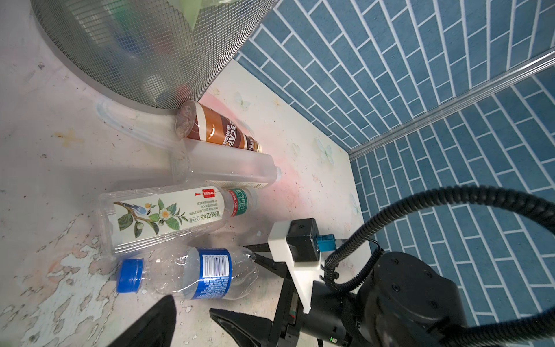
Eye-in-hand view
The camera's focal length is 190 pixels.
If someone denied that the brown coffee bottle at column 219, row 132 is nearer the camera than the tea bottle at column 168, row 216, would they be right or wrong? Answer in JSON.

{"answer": "right"}

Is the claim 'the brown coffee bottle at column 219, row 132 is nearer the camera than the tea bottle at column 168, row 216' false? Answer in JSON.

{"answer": "yes"}

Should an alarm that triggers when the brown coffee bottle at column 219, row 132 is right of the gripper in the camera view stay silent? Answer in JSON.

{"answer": "yes"}

